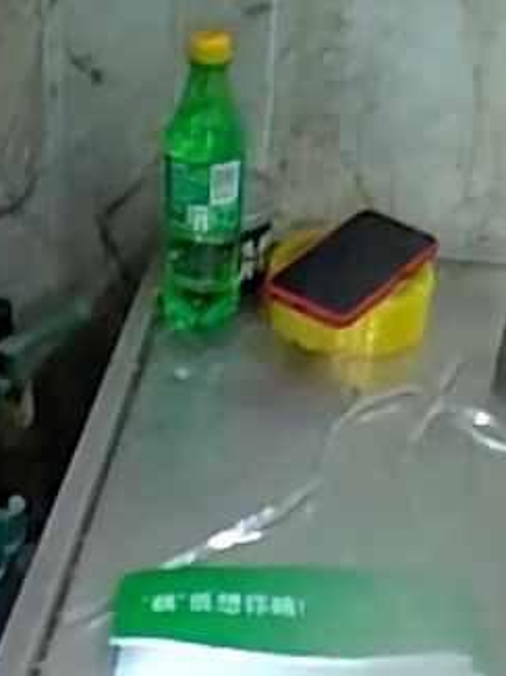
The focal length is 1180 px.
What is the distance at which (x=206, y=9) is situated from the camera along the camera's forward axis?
1.004 metres

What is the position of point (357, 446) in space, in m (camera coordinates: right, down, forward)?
(0.076, 0.079, 0.859)

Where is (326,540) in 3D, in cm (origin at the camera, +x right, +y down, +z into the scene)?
(4.8, 13.3, 77.7)

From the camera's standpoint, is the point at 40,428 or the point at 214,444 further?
the point at 40,428

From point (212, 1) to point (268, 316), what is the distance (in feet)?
0.915

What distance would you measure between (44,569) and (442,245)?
0.498 metres

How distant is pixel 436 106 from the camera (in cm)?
102.0

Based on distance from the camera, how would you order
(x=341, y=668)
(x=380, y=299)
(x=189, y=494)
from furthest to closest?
(x=380, y=299) → (x=189, y=494) → (x=341, y=668)

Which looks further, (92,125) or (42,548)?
(92,125)

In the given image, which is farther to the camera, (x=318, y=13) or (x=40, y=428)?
(x=40, y=428)

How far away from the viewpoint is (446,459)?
2.810 feet

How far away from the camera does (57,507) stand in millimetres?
759

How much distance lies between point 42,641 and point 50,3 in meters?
0.570

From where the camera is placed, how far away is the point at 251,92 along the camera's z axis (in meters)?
1.029

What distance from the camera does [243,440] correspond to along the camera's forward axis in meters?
0.864

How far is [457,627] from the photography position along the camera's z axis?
2.275ft

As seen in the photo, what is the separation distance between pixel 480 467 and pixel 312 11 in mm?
402

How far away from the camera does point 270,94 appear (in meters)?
1.029

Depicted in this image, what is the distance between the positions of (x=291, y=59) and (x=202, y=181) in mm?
187

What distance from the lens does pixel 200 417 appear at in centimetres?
87.6

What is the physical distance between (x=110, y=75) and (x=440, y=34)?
28.9 cm

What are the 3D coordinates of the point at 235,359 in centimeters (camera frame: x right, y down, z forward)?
(-1.4, 1.7, 93.6)

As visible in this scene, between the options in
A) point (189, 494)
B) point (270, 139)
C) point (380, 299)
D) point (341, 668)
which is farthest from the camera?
point (270, 139)
